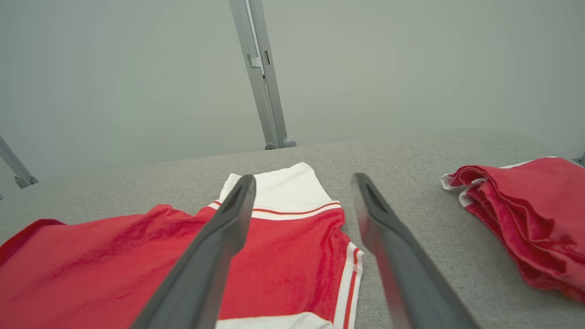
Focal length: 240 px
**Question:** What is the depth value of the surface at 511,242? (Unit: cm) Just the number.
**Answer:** 17.1

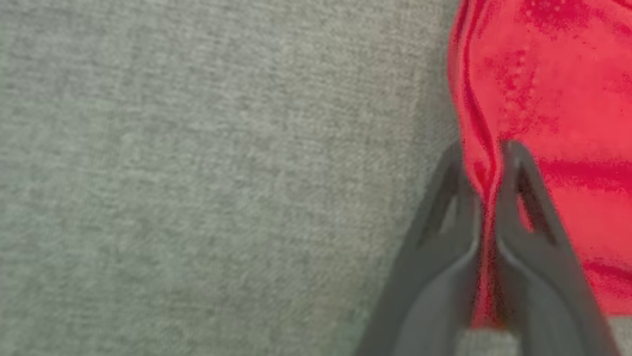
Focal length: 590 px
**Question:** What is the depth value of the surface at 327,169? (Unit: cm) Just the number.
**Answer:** 11.4

